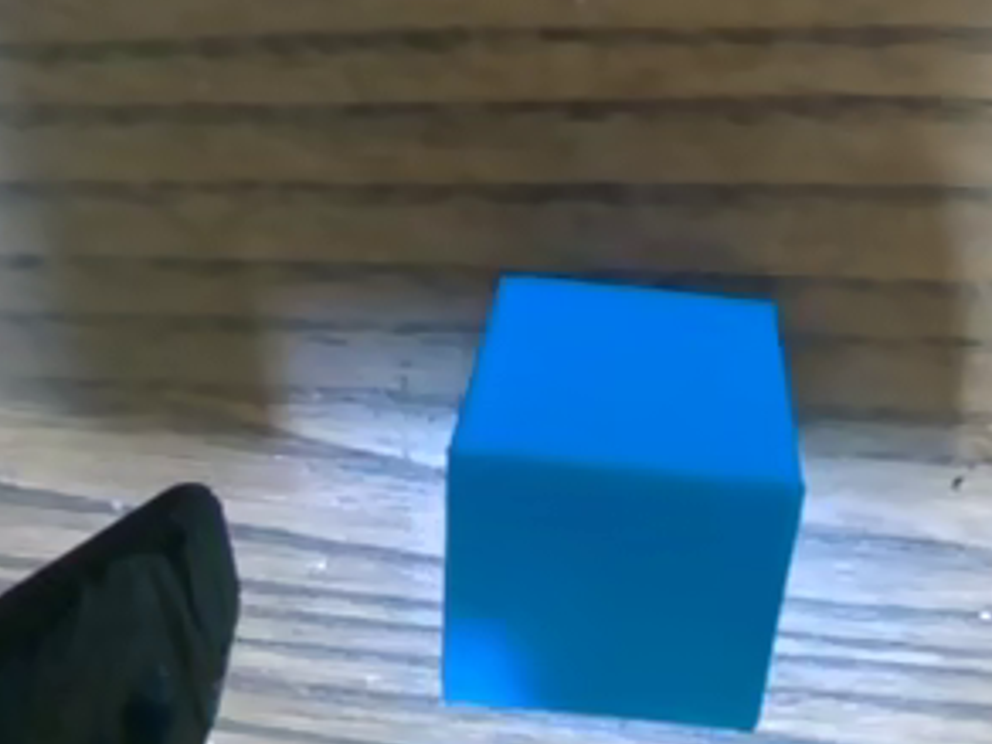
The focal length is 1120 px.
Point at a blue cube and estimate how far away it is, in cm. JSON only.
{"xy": [623, 484], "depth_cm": 8.1}
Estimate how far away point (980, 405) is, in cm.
10.6
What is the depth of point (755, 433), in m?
0.085
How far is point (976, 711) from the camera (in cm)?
8.7
